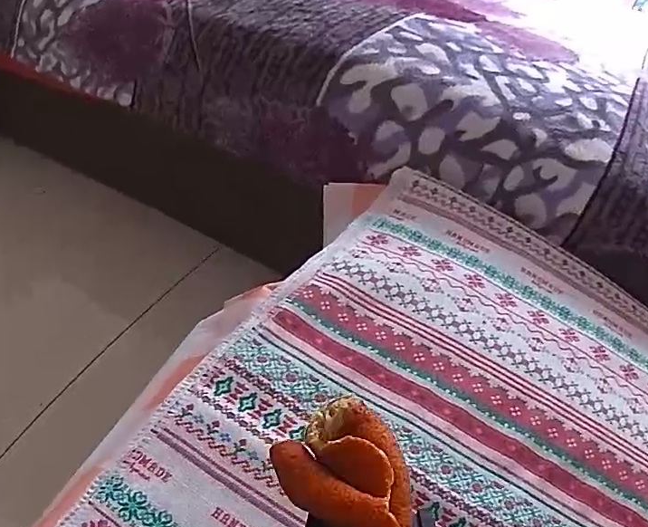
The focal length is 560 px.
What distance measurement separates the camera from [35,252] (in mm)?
753

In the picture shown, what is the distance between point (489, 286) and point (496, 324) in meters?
0.043

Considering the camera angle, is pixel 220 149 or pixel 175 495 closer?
pixel 175 495

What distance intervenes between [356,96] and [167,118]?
0.257 m

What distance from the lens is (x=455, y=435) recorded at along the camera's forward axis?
0.320m

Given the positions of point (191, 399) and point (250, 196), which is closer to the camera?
point (191, 399)

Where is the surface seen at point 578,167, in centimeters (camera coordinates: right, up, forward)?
(23.3, 9.9, 48.2)

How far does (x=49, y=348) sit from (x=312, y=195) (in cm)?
37.3

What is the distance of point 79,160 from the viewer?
34.17 inches

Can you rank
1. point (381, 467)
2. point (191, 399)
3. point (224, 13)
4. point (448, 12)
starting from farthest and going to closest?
point (448, 12), point (224, 13), point (191, 399), point (381, 467)

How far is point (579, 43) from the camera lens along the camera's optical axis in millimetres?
793

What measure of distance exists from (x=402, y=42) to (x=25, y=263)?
58.1cm

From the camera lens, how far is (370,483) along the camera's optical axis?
10.0cm

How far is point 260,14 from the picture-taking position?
0.618m

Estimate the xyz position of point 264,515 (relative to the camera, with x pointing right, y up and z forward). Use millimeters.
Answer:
(-32, -128, 266)

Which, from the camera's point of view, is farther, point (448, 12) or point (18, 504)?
point (448, 12)

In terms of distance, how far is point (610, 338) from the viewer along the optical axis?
0.407 m

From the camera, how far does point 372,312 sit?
1.251 ft

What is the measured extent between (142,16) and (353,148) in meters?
0.345

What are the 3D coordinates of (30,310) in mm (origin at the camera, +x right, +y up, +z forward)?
(-394, -43, 676)

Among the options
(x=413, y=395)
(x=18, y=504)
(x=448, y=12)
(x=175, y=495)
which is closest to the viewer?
(x=175, y=495)

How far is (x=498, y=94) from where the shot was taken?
1.754 ft

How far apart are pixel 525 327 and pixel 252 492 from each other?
23.6 centimetres
